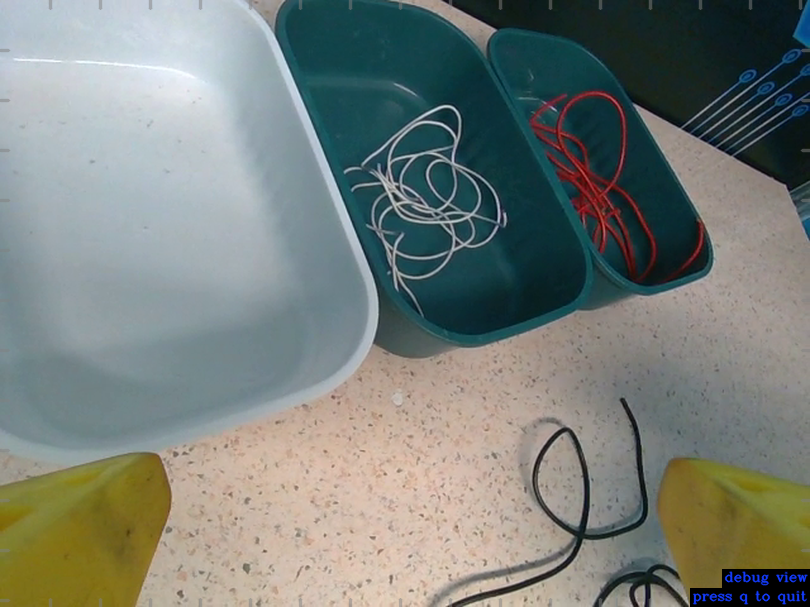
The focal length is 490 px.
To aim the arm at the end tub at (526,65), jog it 0.101 metres to the right and 0.063 metres up.
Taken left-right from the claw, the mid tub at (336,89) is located 0.059 metres to the left.
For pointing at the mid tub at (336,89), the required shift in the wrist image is up.
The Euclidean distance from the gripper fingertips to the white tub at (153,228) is 0.230 metres.
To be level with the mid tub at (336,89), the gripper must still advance 0.330 metres.
